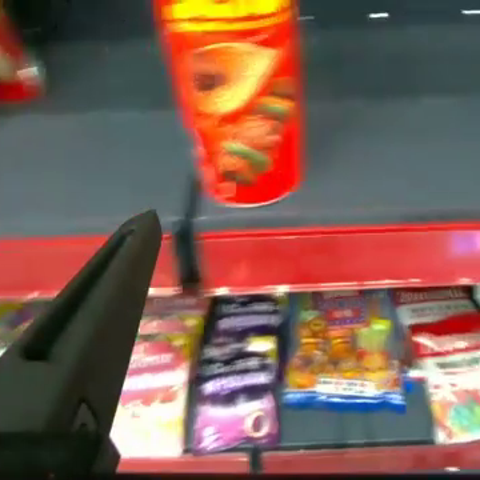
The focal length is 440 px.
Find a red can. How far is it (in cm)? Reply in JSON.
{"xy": [230, 38], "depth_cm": 19.2}
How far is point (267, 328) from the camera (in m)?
0.636
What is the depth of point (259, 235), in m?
0.246
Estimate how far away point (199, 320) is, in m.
0.641
